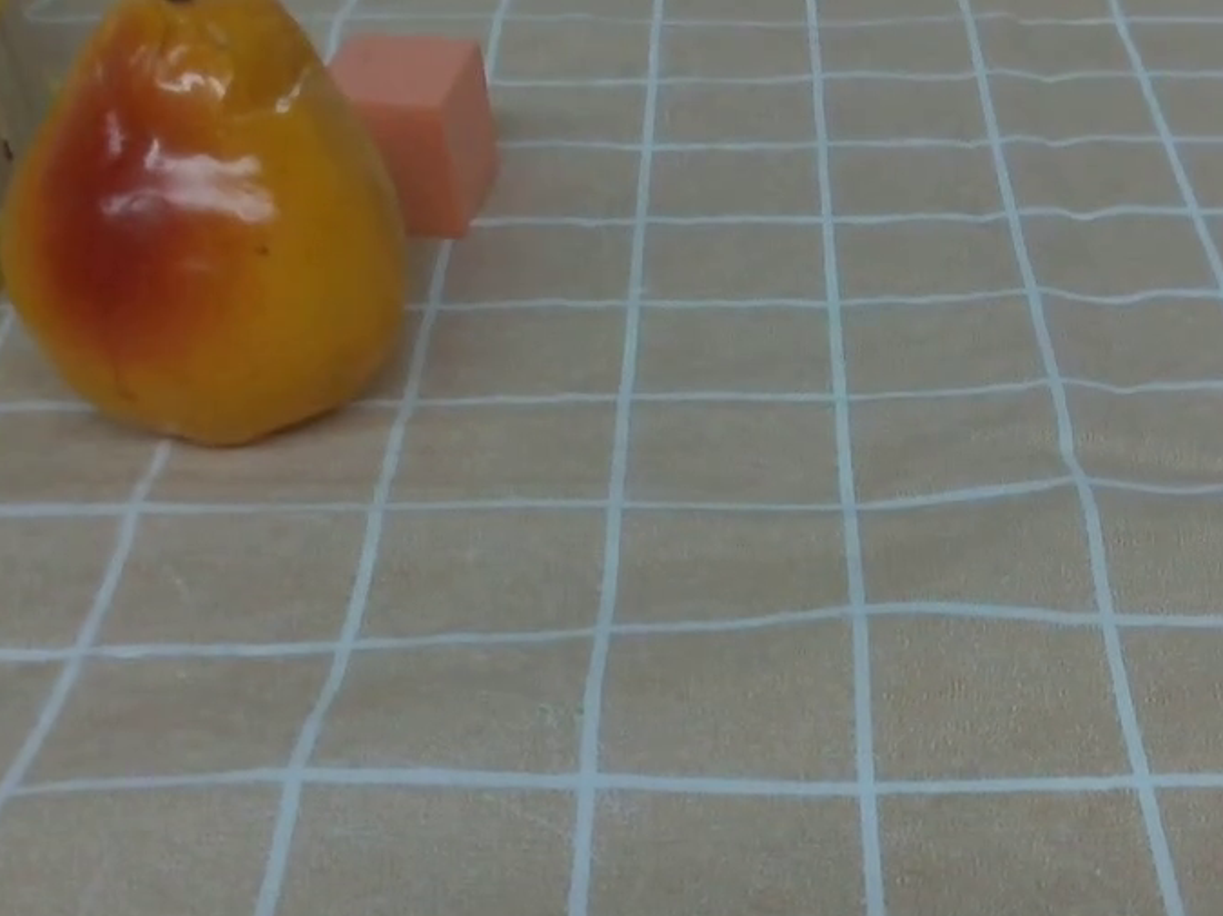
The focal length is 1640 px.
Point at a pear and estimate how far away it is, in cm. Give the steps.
Position in the image: (204, 245)
Edges: (28, 331), (353, 114)
Size in pixels = sqrt((353 - 28)^2 + (331 - 114)^2) = 391 px
Actual size ≈ 7.7 cm
Depth = focal length * actual size / size in pixels = 1640 * 7.7 / 391 = 32.3 cm
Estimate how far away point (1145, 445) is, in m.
0.36
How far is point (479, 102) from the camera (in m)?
0.42
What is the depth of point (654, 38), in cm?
50.8
